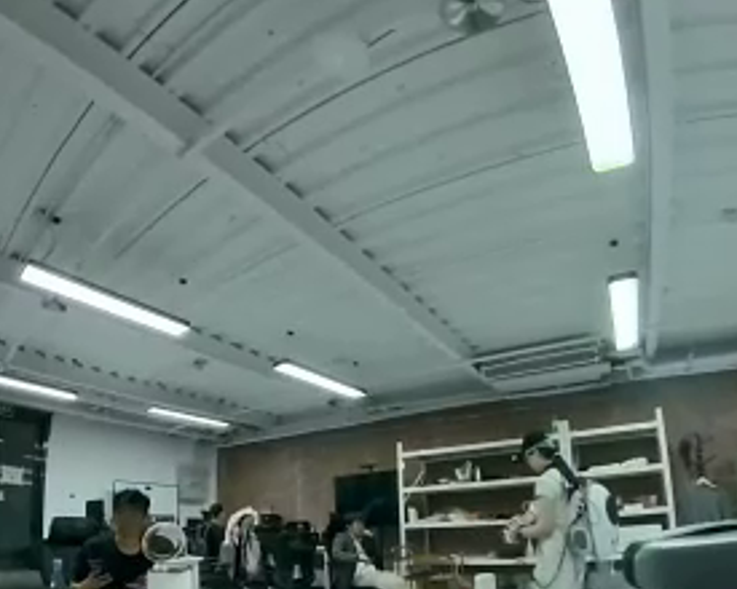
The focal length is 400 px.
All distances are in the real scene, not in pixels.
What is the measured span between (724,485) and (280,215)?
4635mm

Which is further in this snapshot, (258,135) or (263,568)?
(263,568)

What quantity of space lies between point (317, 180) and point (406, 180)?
496 mm

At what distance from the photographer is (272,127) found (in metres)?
2.170

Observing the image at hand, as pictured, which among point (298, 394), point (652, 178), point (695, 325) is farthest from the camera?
point (298, 394)

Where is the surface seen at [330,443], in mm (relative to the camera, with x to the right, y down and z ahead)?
(-617, 2123, 5777)

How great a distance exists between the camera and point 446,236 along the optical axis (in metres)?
2.810

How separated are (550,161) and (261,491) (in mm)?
6165

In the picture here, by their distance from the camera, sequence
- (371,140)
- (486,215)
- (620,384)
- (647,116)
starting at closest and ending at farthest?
(647,116) < (371,140) < (486,215) < (620,384)

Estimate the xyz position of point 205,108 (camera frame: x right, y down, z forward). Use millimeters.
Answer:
(-806, -923, 2063)

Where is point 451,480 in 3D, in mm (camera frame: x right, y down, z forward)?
(922, 2179, 4373)

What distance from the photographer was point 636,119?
5.788ft

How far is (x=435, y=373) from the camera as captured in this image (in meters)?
4.998

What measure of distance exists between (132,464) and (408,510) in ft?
14.894

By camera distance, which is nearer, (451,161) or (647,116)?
(647,116)

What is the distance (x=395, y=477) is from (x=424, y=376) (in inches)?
53.97

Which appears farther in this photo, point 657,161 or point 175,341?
point 175,341

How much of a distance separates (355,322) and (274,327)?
2.598ft

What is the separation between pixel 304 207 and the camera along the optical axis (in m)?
2.583

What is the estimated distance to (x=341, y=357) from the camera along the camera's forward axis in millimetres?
4653

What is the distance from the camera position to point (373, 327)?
3.997 meters

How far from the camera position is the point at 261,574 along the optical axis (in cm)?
411.7

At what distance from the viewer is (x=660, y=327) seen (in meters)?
3.472
